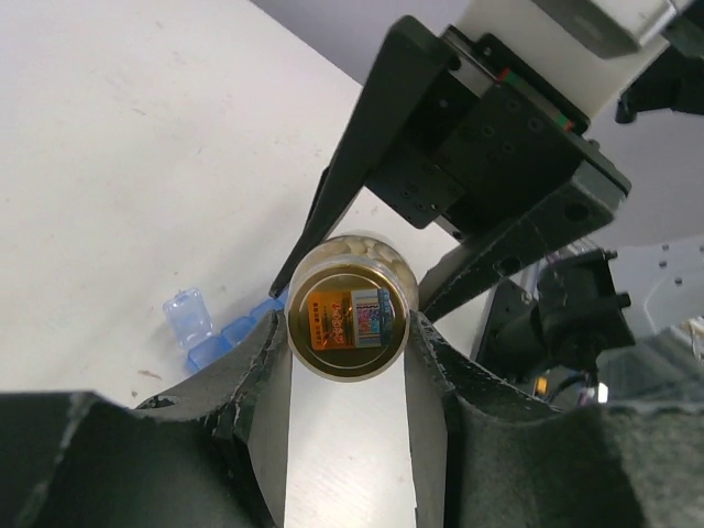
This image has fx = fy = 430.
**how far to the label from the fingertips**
I estimate 15mm.

